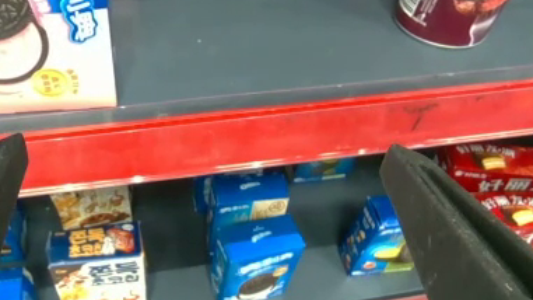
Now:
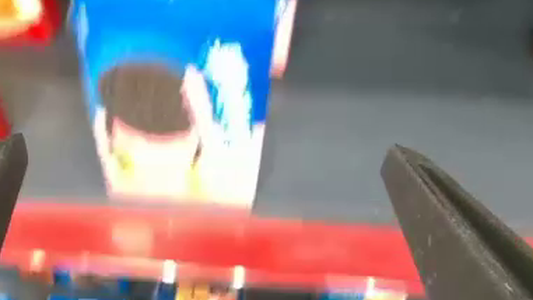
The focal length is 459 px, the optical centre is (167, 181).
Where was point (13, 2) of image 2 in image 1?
out of view
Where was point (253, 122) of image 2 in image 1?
[95, 11]
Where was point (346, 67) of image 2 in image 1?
out of view
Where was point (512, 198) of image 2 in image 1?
[353, 62]
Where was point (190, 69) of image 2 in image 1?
out of view
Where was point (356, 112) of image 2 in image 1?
[206, 8]
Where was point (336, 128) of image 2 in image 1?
[189, 24]
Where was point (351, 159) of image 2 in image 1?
[208, 50]
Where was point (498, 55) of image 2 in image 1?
out of view
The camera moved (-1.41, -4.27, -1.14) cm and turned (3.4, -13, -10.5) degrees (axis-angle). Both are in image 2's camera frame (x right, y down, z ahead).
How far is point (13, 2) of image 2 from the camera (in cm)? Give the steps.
Match in image 1: out of view, so can't triangulate
Estimated depth ≈ 40.0 cm
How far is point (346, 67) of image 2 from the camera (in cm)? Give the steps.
Match in image 1: out of view, so can't triangulate
Estimated depth ≈ 37.6 cm
